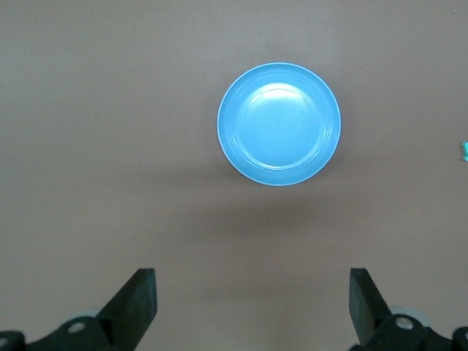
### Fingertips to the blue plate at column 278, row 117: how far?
0.394 m away.

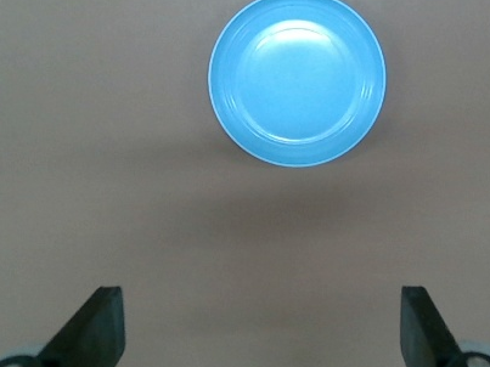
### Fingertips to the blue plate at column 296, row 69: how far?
0.393 m away.

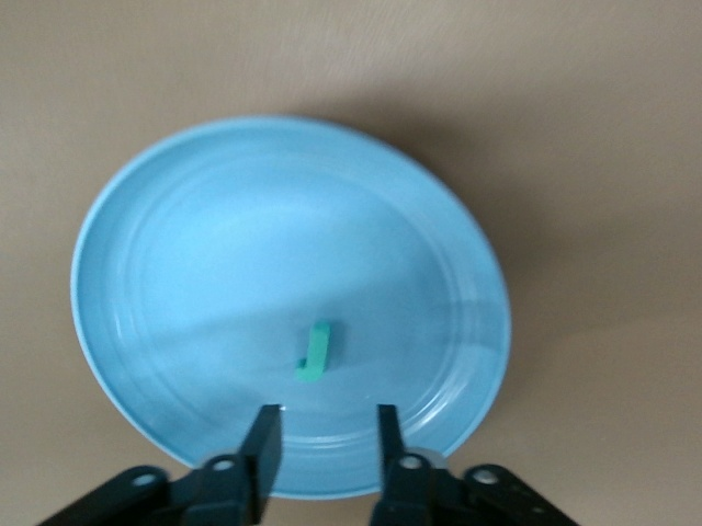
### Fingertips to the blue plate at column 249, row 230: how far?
0.091 m away.

